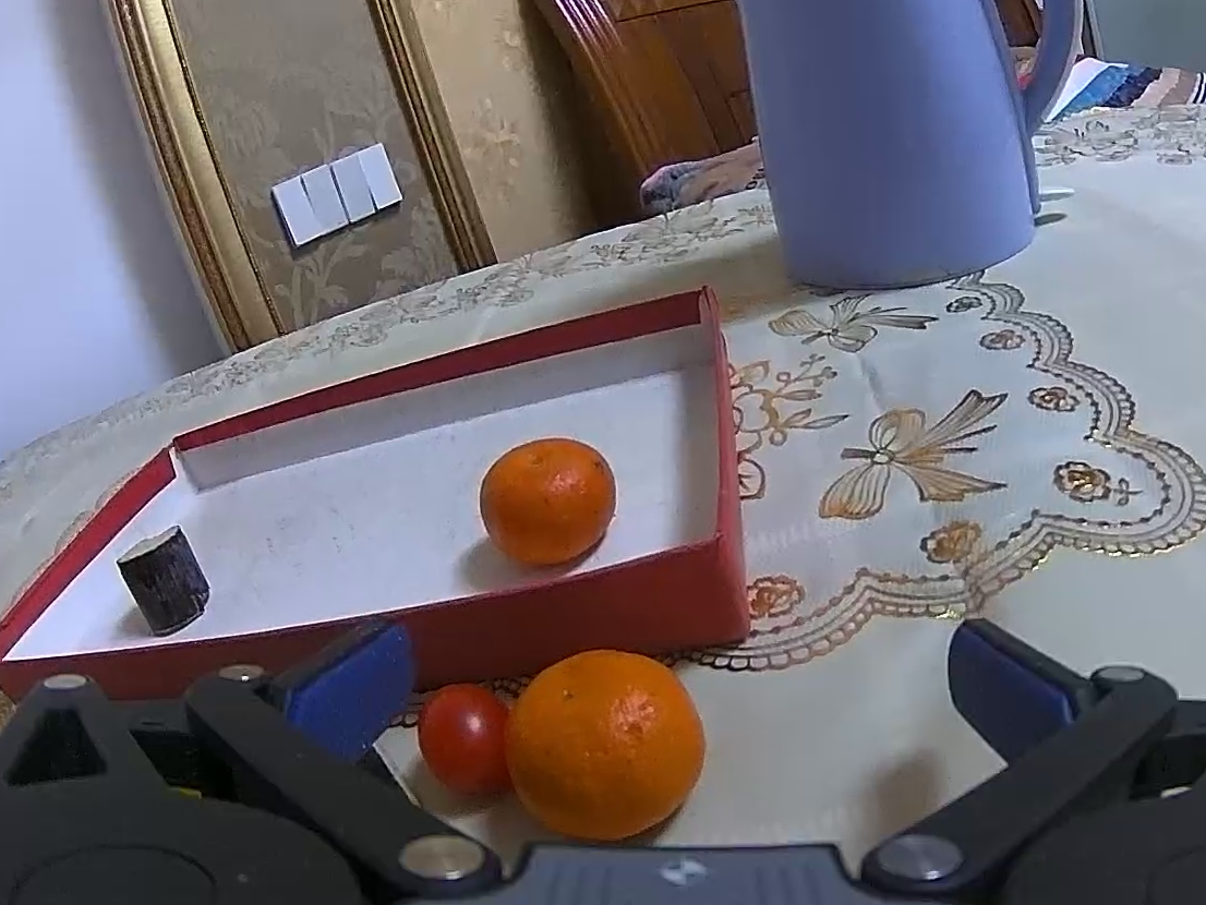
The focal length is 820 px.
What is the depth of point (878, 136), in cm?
37.4
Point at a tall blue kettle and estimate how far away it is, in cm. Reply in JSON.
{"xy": [895, 63], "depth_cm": 35.9}
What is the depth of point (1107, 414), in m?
0.25
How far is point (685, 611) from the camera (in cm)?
20.0
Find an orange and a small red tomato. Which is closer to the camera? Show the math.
Orange: pixel (549, 516), depth ≈ 24.4 cm
Small red tomato: pixel (465, 739), depth ≈ 17.5 cm
Comparison: 17.5 < 24.4
Closer to the camera: small red tomato
